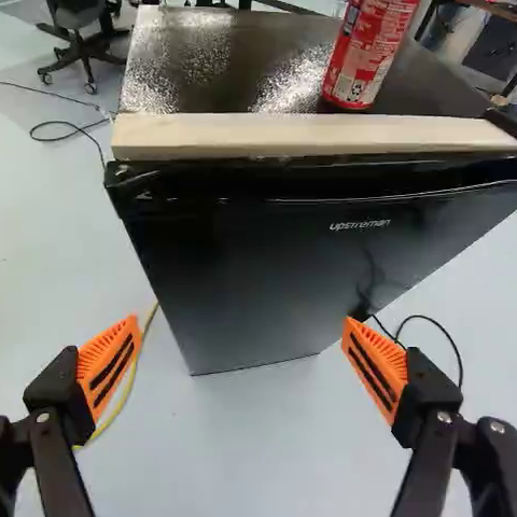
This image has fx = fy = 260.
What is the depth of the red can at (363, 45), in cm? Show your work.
True span ≈ 5.5 cm
Edges: (340, 35), (394, 59)
Apparent span = √((394 - 340)² + (59 - 35)²) = 59 px
Depth = focal length × true span / apparent span = 260 × 5.5 / 59 = 24.2 cm
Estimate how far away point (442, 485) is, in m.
0.082
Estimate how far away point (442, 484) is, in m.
0.082
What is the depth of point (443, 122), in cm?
28.5
